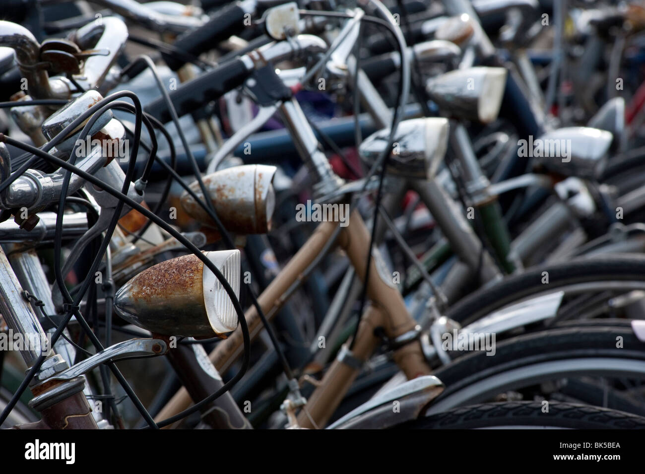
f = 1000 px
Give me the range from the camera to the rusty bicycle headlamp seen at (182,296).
Around 0.772 meters.
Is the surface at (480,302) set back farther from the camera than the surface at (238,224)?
Yes.
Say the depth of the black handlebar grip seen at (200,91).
Around 1.058 meters.
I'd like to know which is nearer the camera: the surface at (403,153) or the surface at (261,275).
The surface at (403,153).
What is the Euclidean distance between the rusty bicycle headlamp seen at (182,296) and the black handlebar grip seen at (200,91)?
Around 0.350 meters.
